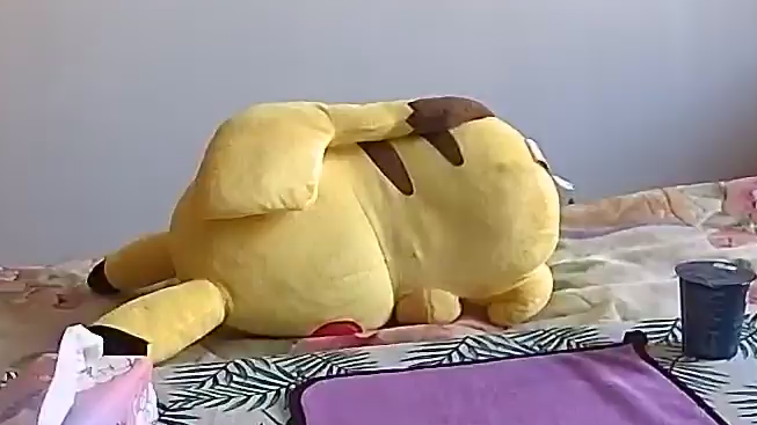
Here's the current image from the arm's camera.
Which direction must the dark blue cup be moved, horizontally, to be centred in the photograph?
a. right
b. left
b. left
To get to the dark blue cup in this view, which way must the yellow plush toy slide, left or right?
a. left
b. right
b. right
Should the dark blue cup go down or up in the frame in order to reach the yellow plush toy?
a. down
b. up
b. up
Compared with 0.1 meters, is the yellow plush toy narrower?
a. Yes
b. No
b. No
